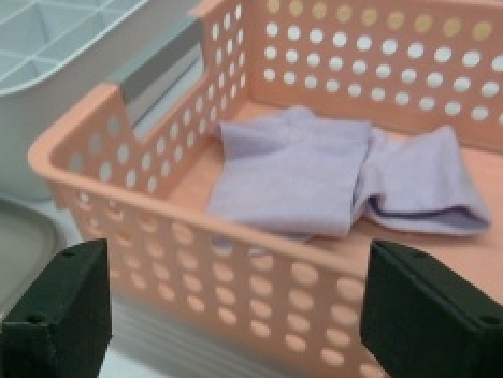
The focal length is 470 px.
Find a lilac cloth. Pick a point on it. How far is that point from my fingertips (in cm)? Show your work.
Where the fingertips would meet: pixel (233, 278), depth: about 11.2 cm
Lilac cloth: pixel (319, 172), depth: about 26.2 cm
Forward = object depth - fingertip depth = 26.2 - 11.2 = 15.0 cm
Right of the fingertips: about 6.1 cm
Down from the fingertips: about -4.8 cm
Total distance = sqrt(forward^2 + right^2 + down^2) = sqrt(15.0^2 + 6.1^2 + (-4.8)^2) = 16.9 cm
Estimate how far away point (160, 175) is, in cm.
26.2
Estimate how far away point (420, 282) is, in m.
0.082
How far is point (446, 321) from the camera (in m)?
0.074
